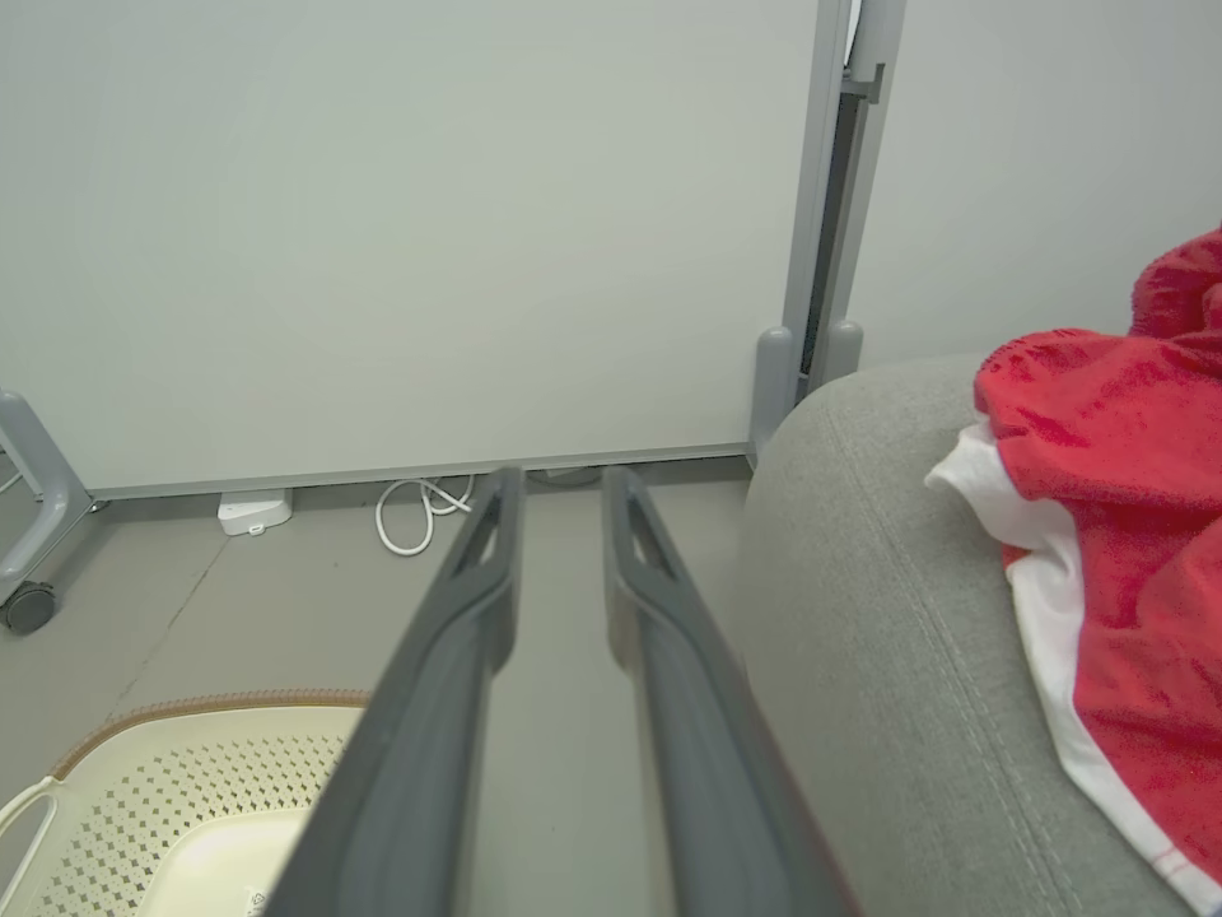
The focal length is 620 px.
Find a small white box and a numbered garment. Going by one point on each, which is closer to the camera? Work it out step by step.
Small white box: pixel (252, 511), depth: about 86.5 cm
Numbered garment: pixel (1169, 462), depth: about 22.2 cm
Comparison: 22.2 < 86.5
Closer to the camera: numbered garment
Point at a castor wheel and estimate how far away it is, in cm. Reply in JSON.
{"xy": [27, 609], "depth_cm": 74.5}
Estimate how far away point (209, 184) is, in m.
0.613
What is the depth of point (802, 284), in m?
0.682
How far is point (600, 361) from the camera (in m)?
0.736
